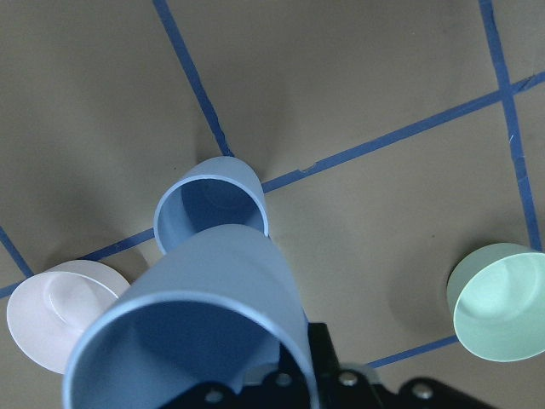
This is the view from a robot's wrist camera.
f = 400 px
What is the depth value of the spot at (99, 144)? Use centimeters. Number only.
35.7
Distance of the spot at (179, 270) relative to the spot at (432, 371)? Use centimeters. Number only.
40.7
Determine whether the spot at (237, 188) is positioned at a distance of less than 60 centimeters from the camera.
Yes
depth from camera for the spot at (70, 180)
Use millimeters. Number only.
369
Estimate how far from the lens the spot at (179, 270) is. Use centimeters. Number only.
13.5
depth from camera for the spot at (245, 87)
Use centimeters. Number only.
33.9
